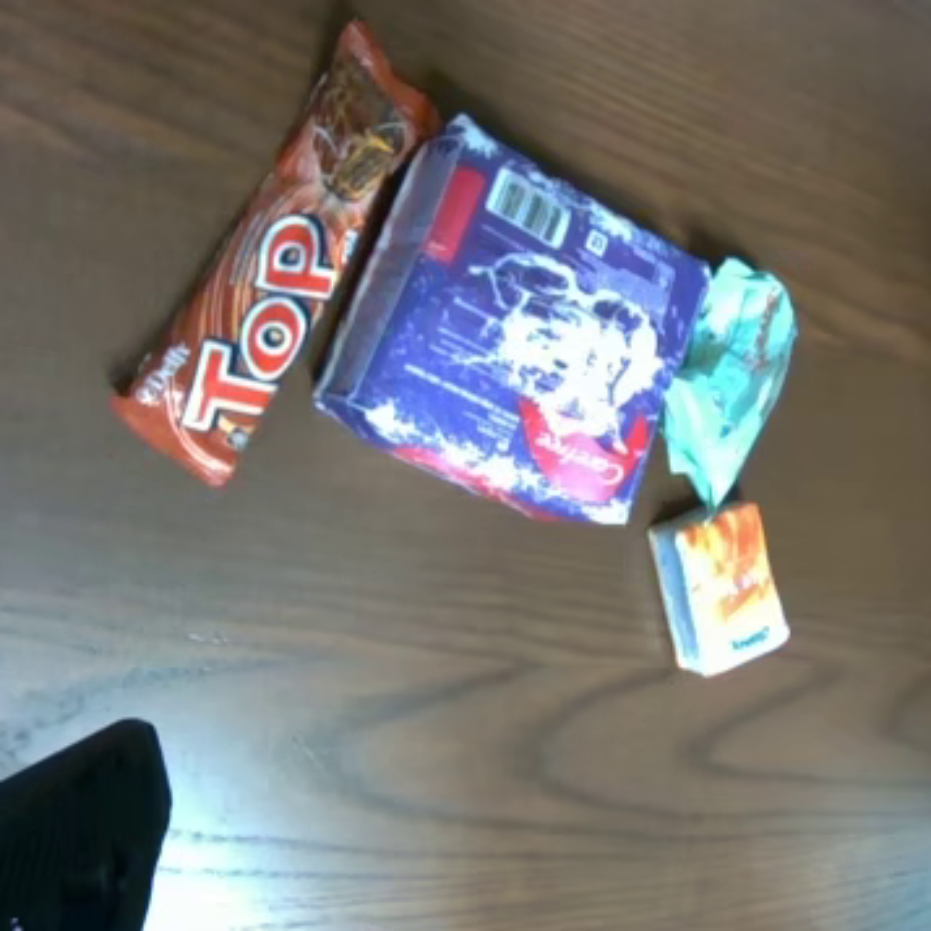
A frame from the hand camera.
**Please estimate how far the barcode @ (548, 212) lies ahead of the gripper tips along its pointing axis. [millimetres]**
262 millimetres along the approach axis.

